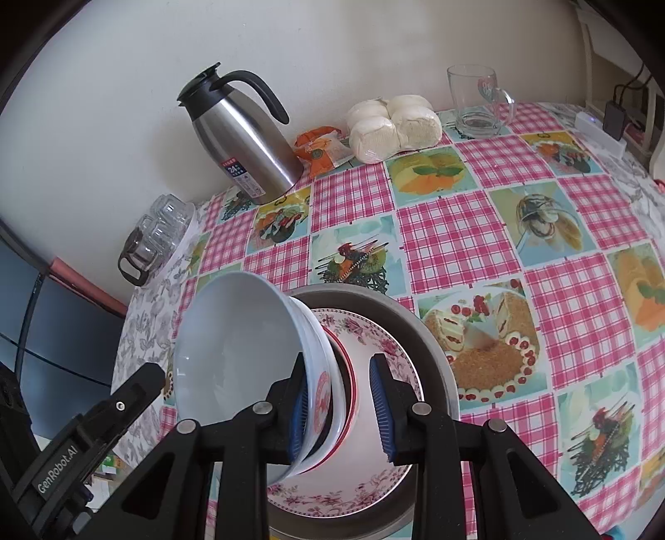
[request] How far is the spot at pixel column 242, row 132 from me, looking through this camera?
[reply] 331 millimeters
[request] Is the basin located at column 437, row 353 out past 300 millimeters from the camera? Answer yes or no.
[reply] no
[request] Taking 500 millimeters as the threshold, is the spot at pixel column 234, row 144 beyond it from the camera? Answer yes or no.
[reply] no
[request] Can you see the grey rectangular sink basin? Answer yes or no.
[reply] no
